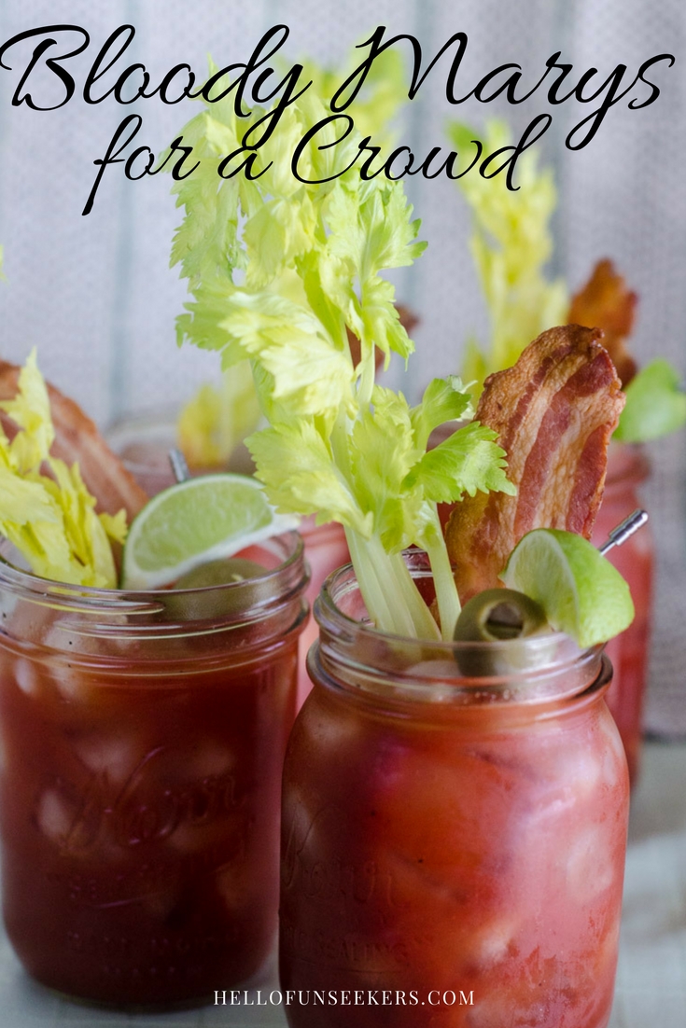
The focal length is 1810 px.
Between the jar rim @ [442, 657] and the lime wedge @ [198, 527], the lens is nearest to the jar rim.
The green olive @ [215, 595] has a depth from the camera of 51.6 centimeters.
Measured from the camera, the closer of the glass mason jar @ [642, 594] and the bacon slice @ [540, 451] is the bacon slice.
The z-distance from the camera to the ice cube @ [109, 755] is 51.6 centimeters.
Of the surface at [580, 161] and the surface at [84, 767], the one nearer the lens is the surface at [84, 767].
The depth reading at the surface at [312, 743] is 48.9 centimeters.
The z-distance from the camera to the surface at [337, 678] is 48.3 centimeters.
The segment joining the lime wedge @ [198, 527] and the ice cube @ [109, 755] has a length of 7.6 centimeters.
